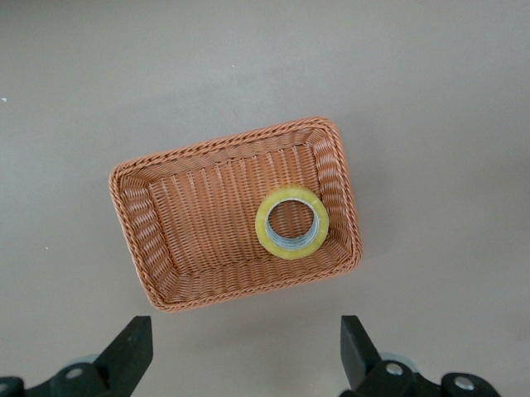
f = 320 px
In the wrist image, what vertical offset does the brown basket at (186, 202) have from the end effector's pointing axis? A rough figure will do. up 1 inch
